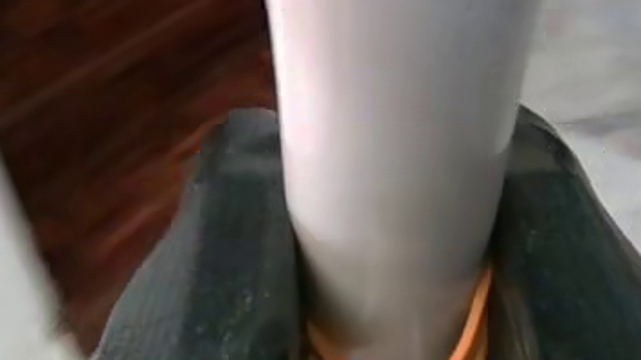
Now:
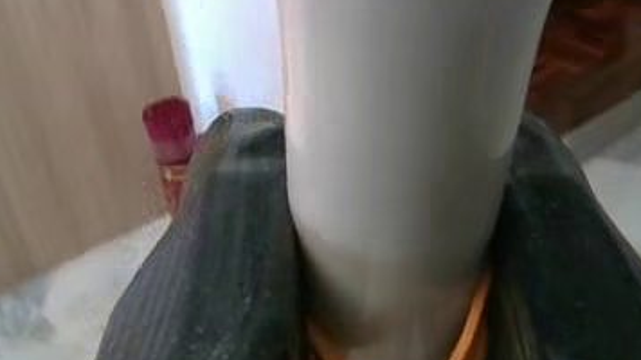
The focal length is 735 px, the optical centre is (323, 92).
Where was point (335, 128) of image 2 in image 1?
moved
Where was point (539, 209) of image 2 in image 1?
on the gripper
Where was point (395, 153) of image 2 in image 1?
moved
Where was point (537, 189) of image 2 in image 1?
on the gripper
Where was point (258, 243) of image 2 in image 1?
on the gripper
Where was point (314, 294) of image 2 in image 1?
on the gripper
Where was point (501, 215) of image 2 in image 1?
on the gripper
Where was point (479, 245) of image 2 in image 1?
on the gripper
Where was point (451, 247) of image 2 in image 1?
on the gripper
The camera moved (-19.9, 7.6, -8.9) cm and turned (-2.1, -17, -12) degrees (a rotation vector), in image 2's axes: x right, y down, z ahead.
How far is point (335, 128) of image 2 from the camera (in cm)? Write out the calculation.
Same point in image 1: it moved, so can't triangulate
Estimated depth ≈ 6.1 cm
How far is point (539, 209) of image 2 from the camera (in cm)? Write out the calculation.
Same point in image 1: it moves with the camera, so can't triangulate
Estimated depth ≈ 6.2 cm
